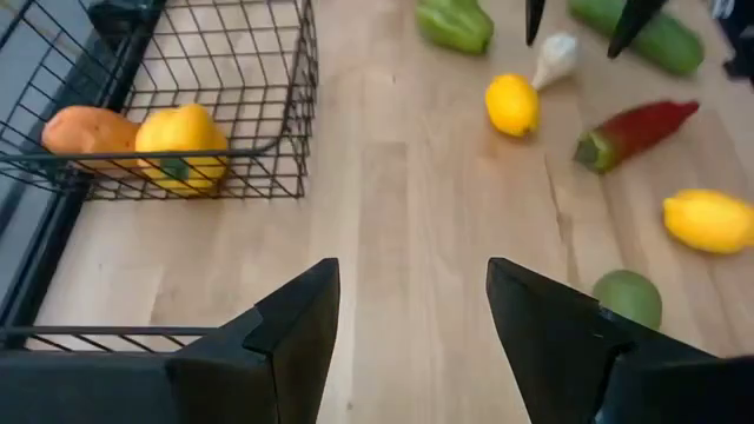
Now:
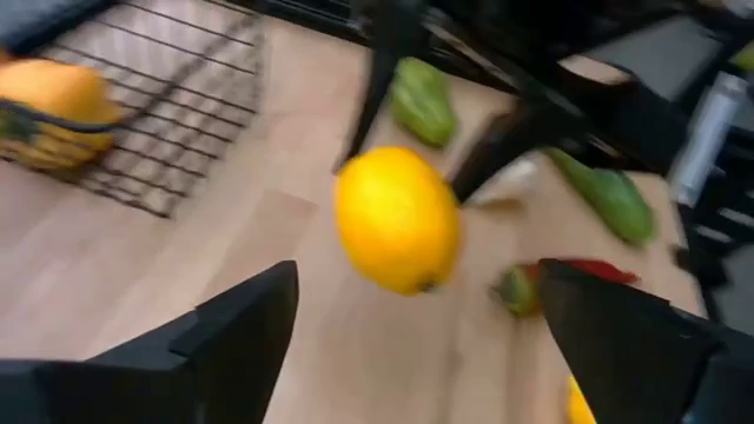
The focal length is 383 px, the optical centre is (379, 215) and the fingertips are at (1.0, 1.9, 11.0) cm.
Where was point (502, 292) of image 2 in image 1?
[582, 160]
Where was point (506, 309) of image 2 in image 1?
[590, 171]
